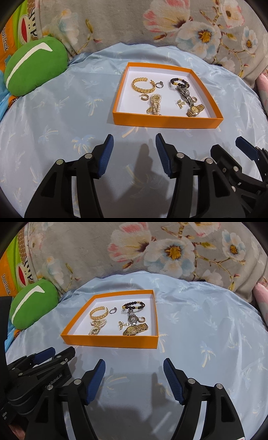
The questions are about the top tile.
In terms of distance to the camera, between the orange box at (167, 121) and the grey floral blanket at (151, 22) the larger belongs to the grey floral blanket.
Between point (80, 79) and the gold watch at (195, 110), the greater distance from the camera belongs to point (80, 79).
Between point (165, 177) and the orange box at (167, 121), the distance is 83 mm.
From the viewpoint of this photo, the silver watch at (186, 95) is 214 mm away.
